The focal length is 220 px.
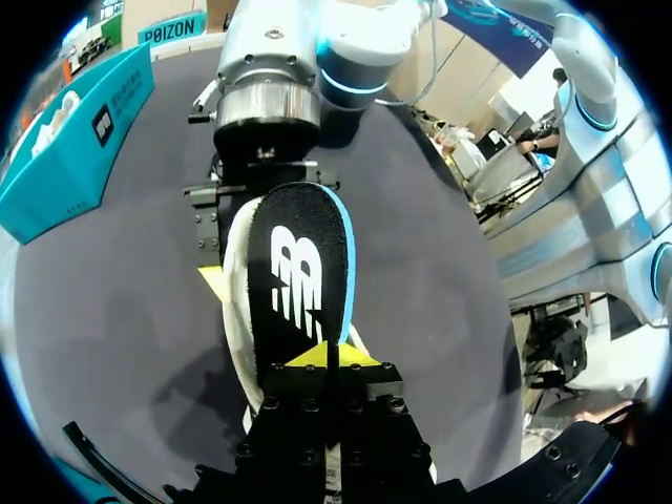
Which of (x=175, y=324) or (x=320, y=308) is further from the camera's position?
(x=175, y=324)

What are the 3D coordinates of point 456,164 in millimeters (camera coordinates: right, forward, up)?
(1299, 1960, 990)

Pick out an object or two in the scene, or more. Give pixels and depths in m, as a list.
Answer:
- dark insole (299, 274): 0.112 m

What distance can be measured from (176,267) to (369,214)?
0.799 feet

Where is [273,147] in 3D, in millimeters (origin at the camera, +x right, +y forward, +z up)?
(-37, 122, 68)

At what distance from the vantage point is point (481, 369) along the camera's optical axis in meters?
0.26

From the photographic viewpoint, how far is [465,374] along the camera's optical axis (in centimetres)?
24.7

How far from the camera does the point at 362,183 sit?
30.9 centimetres

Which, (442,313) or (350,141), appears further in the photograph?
(350,141)

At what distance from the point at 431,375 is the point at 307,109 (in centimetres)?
29.8

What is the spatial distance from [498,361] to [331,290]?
0.37m

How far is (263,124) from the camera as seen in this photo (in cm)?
9.3

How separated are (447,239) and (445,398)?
0.790 feet

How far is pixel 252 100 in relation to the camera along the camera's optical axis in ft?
0.29

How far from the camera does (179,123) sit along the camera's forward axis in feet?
0.84

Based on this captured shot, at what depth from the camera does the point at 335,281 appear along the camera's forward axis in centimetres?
10.7

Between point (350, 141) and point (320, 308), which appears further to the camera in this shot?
point (350, 141)

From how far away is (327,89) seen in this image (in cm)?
25.5
